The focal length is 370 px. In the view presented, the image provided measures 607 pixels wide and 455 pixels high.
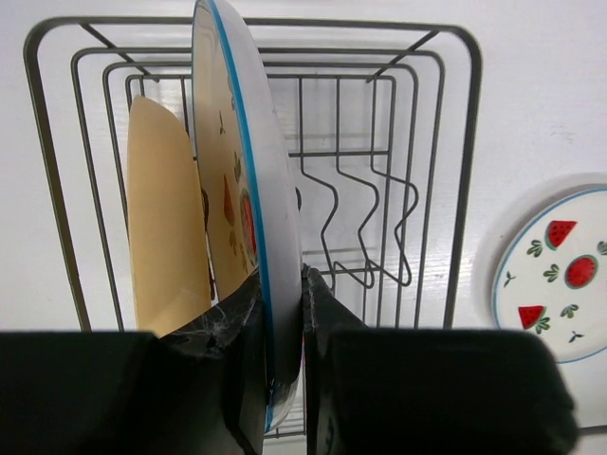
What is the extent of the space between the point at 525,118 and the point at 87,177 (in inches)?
15.67

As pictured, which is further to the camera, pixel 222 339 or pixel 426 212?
pixel 426 212

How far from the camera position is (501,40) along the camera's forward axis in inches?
12.71

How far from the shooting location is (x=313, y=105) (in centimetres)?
31.6

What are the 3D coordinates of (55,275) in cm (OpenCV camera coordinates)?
(-22.4, 4.0, 33.3)

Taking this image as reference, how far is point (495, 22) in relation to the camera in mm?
317

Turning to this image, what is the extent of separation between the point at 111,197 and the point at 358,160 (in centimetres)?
21.8

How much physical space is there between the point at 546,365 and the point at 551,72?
40.1cm

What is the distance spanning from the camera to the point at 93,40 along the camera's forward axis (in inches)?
11.05

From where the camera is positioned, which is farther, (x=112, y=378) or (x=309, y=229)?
(x=309, y=229)

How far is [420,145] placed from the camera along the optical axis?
34.3cm

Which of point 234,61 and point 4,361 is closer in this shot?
point 4,361

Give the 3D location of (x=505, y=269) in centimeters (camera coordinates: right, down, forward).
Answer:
(21.2, 4.0, 38.7)

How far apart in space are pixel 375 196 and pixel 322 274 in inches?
3.56

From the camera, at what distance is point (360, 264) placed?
14.60 inches

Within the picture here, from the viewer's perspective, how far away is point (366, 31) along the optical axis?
1.009 feet

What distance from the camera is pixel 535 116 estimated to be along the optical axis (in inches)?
13.73

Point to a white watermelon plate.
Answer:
[248, 180]
